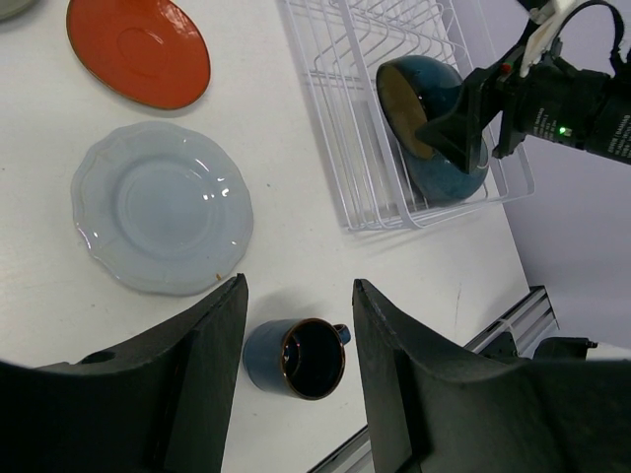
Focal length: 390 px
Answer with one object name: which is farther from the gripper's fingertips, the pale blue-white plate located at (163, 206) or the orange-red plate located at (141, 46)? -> orange-red plate
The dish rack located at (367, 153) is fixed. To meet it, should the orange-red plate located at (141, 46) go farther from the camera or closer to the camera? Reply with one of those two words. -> farther
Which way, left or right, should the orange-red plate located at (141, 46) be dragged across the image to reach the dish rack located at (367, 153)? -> right
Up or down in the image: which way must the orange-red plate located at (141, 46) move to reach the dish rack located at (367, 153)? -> down
